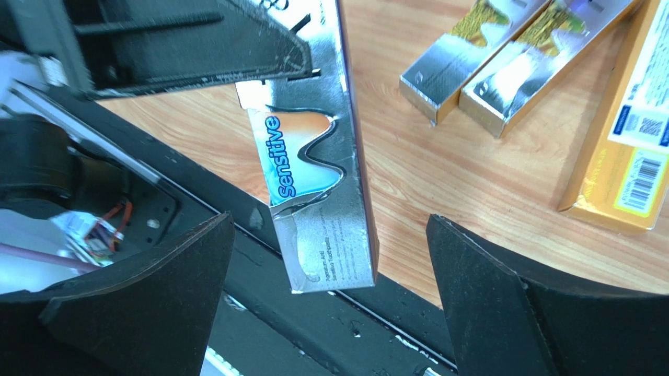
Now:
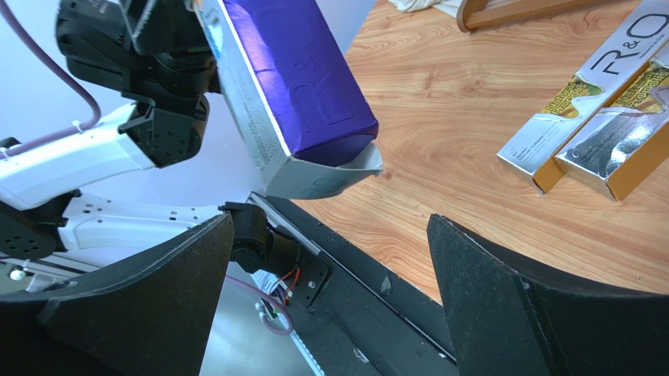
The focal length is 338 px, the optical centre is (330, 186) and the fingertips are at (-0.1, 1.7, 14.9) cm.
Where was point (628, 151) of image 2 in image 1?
[529, 93]
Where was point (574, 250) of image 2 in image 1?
[460, 185]
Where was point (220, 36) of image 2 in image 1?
out of view
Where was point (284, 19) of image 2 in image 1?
out of view
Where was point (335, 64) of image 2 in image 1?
out of view
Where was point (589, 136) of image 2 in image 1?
[498, 71]
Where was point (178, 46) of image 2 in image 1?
out of view
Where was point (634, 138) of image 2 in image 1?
[535, 80]
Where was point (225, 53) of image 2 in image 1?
out of view
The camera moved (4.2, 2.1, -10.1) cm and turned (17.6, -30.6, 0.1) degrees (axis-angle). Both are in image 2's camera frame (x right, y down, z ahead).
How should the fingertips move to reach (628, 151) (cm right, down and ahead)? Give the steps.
Same point in image 1: (529, 93)
Lens distortion: small
Corrected for the turn = (529, 93) rotated by (-17.6, 30.6, -0.1) degrees = (909, 173)
Parallax in x = 909 - 628 = 281 px
Pixels from centre = 909 - 330 = 579 px
Depth = (focal length · move right - pixels from centre · move ahead) / parallax = (338 · 4.2 - 579 · (-10.1)) / 281 = (1419.6 - (-5847.9)) / 281 = 7267.5 / 281 = 25.9 cm
Right of the camera ≈ 23.2 cm
Down from the camera ≈ -2.8 cm
Offset = (right, down, depth) - fingertips = (23.2, -2.8, 25.9) - (-0.1, 1.7, 14.9) = (23.3, -4.5, 11.0) cm
Would the fingertips close on that exact spot? no
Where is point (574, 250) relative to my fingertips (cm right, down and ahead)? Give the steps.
Same point in image 1: (460, 185)
Lens distortion: small
Corrected for the turn = (460, 185) rotated by (-17.6, 30.6, -0.1) degrees = (781, 323)
Parallax in x = 781 - 574 = 207 px
Pixels from centre = 781 - 330 = 451 px
Depth = (focal length · move right - pixels from centre · move ahead) / parallax = (338 · 4.2 - 451 · (-10.1)) / 207 = (1419.6 - (-4555.1)) / 207 = 5974.7 / 207 = 28.9 cm
Right of the camera ≈ 21.2 cm
Down from the camera ≈ 5.6 cm
Offset = (right, down, depth) - fingertips = (21.2, 5.6, 28.9) - (-0.1, 1.7, 14.9) = (21.3, 3.9, 14.0) cm
Would the fingertips close on that exact spot? no
